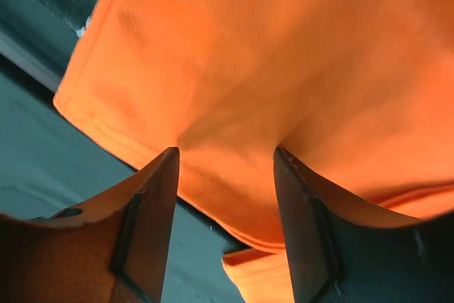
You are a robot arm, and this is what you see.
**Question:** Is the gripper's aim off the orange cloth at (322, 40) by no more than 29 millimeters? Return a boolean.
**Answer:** False

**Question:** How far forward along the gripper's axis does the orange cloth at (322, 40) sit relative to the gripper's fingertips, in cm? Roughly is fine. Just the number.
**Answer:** 2

